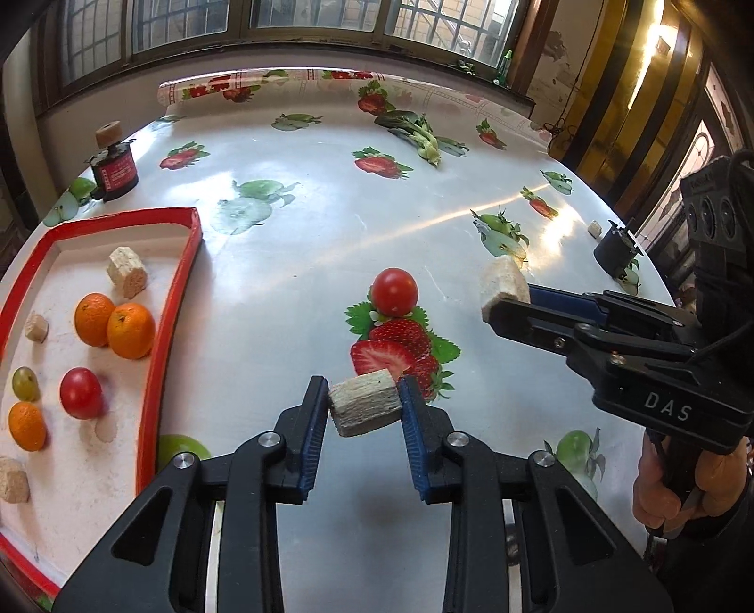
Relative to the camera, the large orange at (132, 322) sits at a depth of 13.3 cm.
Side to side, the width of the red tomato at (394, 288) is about 3.1 cm.
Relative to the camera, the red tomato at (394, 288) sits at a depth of 18.5 cm.
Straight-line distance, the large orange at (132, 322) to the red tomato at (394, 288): 16.7 cm.
